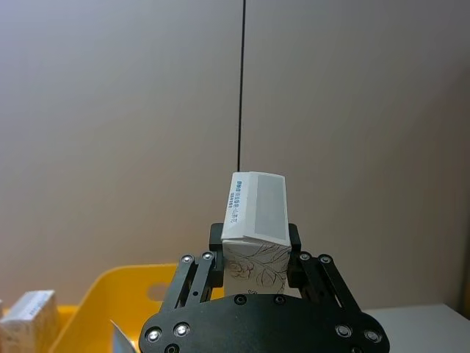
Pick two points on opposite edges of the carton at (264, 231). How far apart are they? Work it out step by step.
Real span ≈ 3.4 cm
Edge pixels: (222, 233), (288, 231)
Span in pixels = √((288 - 222)² + (233 - 231)²) = 66 px
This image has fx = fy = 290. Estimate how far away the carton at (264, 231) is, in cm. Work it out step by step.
Distance = focal length · real span / span in pixels = 290 · 3.4 / 66 = 14.9 cm
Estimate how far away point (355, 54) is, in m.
0.457
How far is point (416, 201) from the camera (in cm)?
51.5
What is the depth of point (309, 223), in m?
0.493
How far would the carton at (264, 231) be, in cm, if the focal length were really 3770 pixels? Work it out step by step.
Distance = focal length · real span / span in pixels = 3770 · 3.4 / 66 = 194.2 cm
